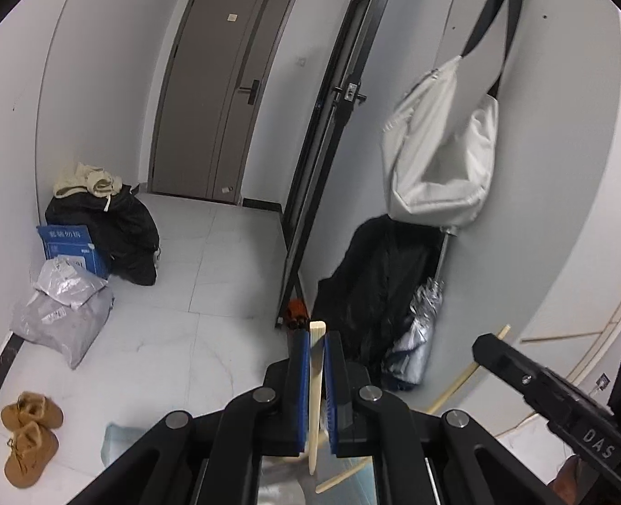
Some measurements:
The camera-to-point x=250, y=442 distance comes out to 5.9 centimetres.
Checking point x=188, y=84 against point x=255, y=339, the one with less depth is point x=255, y=339.
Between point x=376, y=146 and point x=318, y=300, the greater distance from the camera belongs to point x=376, y=146.
